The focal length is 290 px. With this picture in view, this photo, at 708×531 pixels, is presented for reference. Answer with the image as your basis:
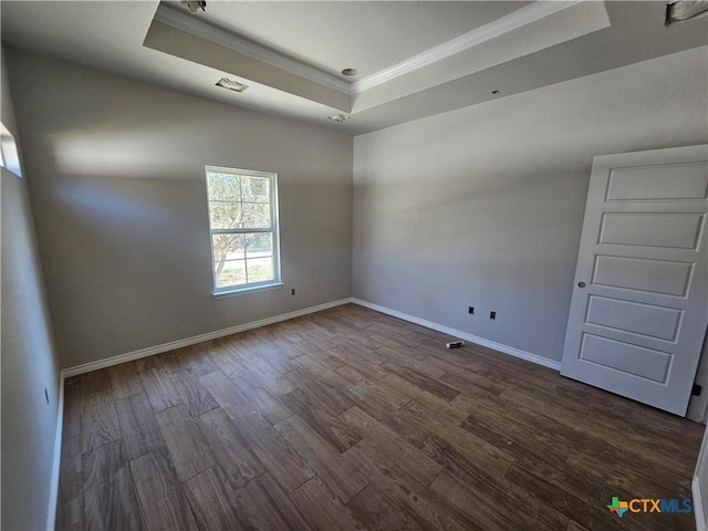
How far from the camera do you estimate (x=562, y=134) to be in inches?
105

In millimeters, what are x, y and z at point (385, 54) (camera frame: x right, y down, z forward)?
(295, -1970, 2680)

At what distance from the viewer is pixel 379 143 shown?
421cm

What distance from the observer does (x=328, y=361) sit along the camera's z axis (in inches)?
118

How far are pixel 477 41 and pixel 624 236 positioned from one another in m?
2.02

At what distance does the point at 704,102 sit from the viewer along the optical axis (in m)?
2.06

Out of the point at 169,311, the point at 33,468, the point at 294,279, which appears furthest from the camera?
the point at 294,279

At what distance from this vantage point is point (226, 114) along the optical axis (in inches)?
127

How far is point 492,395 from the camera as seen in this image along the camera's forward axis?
246 cm

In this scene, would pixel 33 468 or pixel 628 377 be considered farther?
pixel 628 377

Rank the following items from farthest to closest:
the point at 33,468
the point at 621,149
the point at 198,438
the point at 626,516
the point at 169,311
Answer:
the point at 169,311, the point at 621,149, the point at 198,438, the point at 626,516, the point at 33,468

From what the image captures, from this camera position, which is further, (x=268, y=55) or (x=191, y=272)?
(x=191, y=272)

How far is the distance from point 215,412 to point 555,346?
125 inches

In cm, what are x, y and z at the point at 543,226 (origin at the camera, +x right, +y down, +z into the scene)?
(188, -39, 284)

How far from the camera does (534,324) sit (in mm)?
2982

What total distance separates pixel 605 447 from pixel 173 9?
4.37 metres

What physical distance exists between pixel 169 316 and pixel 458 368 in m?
3.10

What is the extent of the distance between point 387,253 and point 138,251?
9.99 ft

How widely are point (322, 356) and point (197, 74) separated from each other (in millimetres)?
2912

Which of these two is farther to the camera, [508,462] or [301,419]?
[301,419]

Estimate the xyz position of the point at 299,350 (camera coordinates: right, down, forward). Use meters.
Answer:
(-0.61, 0.95, 3.22)

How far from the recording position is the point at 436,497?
1576 millimetres

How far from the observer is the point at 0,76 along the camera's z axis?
1.75 m
